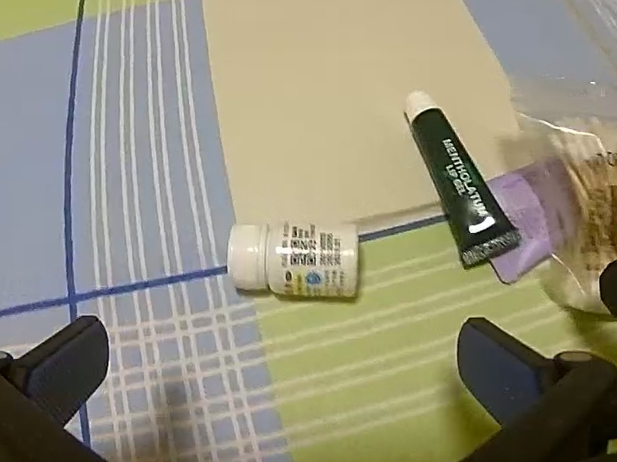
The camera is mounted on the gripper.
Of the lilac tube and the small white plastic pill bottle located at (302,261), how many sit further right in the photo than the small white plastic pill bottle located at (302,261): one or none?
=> one
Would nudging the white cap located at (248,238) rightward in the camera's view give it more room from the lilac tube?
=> no
